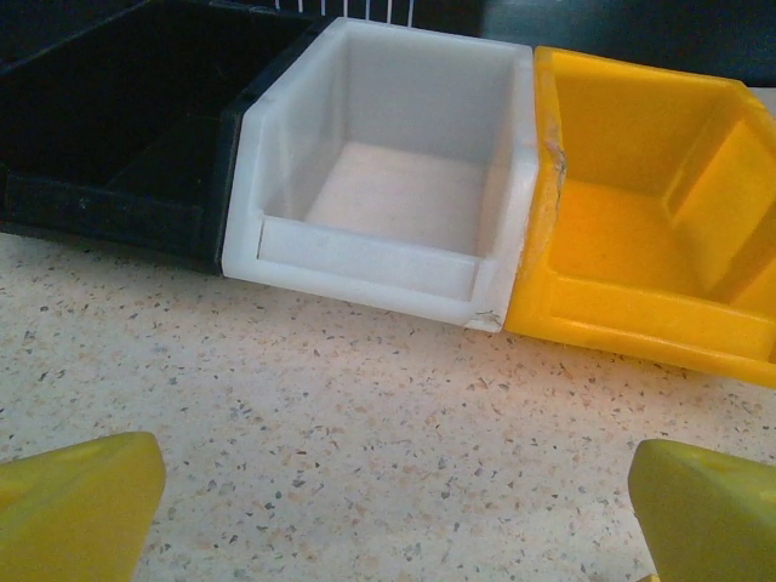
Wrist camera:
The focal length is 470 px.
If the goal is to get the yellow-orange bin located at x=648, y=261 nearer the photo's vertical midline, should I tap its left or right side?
right
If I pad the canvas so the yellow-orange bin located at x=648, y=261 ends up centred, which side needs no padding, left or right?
left
